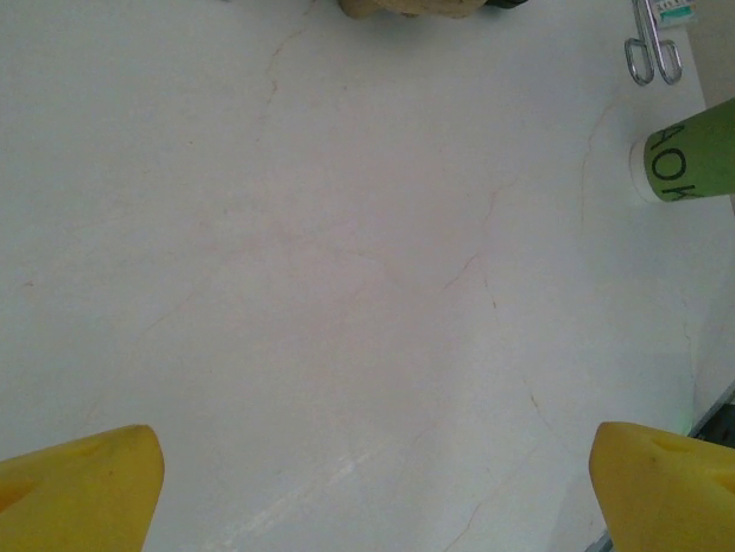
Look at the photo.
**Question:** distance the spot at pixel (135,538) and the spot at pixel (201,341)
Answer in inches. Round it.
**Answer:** approx. 5 in

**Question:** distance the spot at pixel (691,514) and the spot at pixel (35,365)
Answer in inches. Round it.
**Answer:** approx. 8 in

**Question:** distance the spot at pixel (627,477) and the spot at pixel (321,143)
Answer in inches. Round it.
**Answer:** approx. 8 in

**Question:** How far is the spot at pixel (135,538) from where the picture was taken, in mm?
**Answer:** approx. 86 mm

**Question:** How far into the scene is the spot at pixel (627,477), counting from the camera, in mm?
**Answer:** approx. 82 mm

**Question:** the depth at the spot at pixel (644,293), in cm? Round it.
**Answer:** approx. 42 cm

